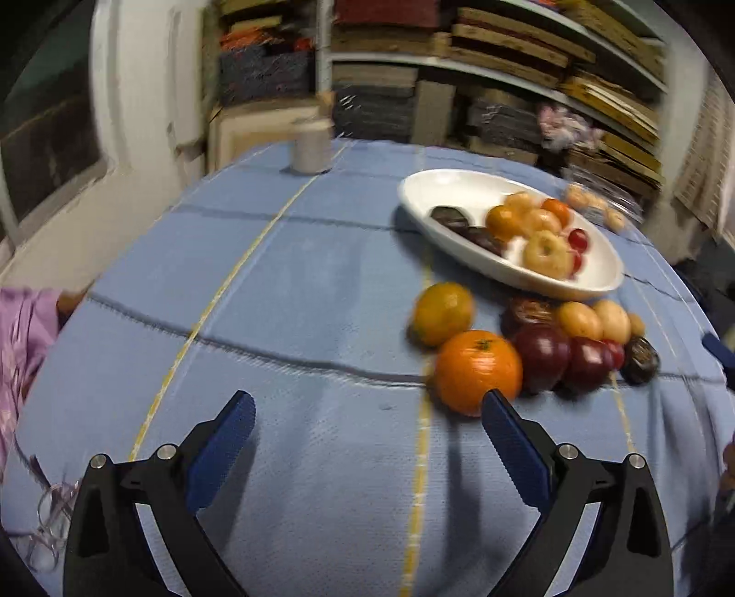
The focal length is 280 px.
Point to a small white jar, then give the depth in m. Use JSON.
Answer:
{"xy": [313, 147], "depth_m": 0.354}

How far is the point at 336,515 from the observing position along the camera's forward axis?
0.340 ft

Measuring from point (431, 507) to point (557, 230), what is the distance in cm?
28.9

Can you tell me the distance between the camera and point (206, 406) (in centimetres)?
13.6

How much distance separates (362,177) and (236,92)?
1378mm

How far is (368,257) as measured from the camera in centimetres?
23.7

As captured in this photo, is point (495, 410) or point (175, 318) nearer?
point (495, 410)

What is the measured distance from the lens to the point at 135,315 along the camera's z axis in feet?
0.561

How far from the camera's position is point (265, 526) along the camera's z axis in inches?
3.76

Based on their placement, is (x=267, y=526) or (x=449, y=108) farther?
(x=449, y=108)

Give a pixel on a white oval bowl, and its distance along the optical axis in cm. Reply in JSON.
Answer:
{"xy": [464, 184], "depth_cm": 33.2}

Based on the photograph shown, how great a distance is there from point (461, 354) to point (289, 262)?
0.525 ft

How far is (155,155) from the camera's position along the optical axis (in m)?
0.850

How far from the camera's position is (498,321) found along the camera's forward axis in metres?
0.193

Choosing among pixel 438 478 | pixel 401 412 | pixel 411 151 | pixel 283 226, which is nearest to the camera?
pixel 438 478

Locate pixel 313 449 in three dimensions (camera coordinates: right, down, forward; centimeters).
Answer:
(-2.7, 6.8, 12.6)

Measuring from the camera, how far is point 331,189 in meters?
0.344

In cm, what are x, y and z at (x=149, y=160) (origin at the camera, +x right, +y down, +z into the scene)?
(-97.8, -67.7, 83.0)

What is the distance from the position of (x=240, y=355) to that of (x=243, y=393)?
6.6cm
